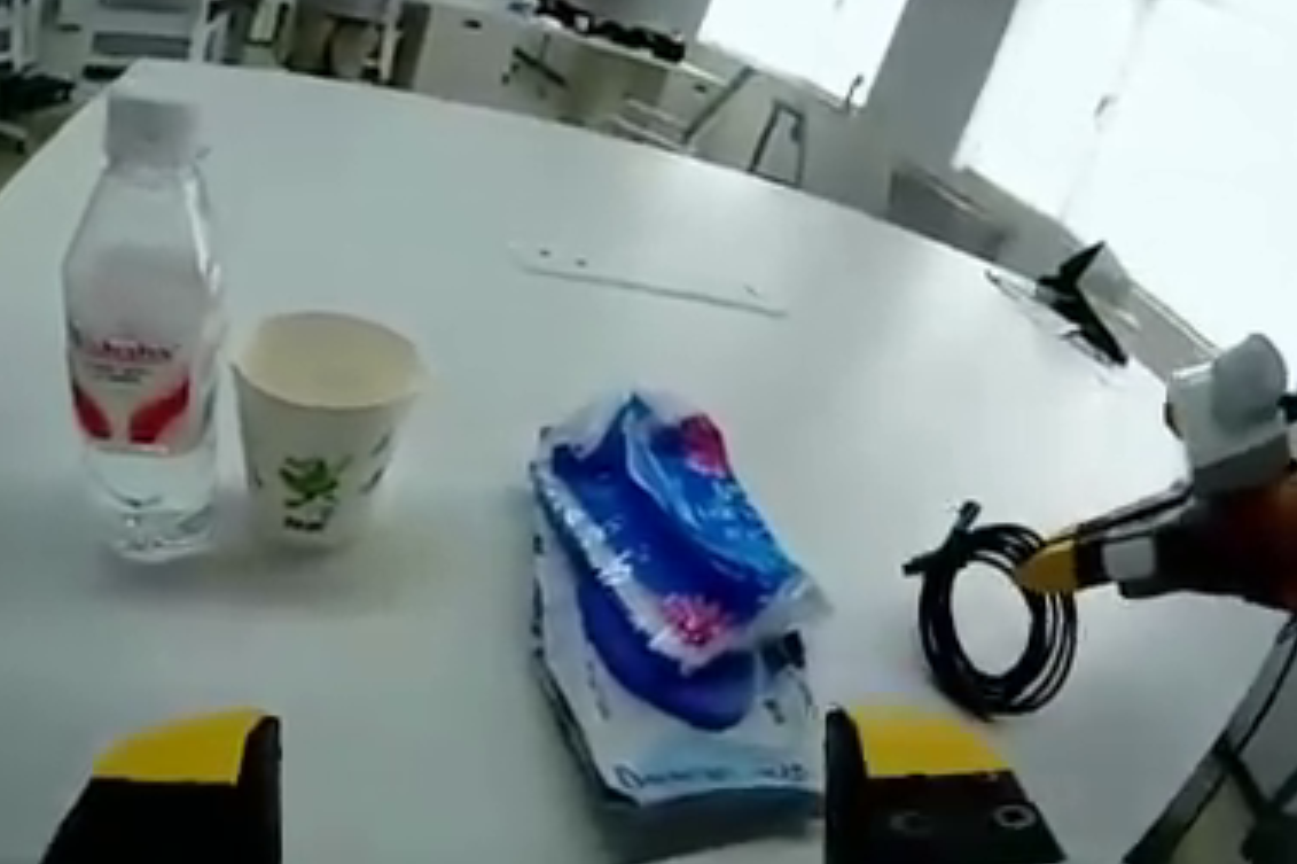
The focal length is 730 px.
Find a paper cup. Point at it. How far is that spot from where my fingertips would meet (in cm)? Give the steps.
Where the fingertips would meet: pixel (541, 681), depth ≈ 12.4 cm
Paper cup: pixel (301, 462), depth ≈ 25.2 cm
Ahead = object depth − fingertip depth = 25.2 − 12.4 = 12.8 cm
Right of the fingertips ≈ -9.0 cm
Down from the fingertips ≈ -2.8 cm
Distance = √(ahead² + right² + down²) = √(12.8² + (-9.0)² + (-2.8)²) = 15.9 cm
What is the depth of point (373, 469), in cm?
27.4
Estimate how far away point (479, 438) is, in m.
0.387
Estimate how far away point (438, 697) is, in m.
0.251
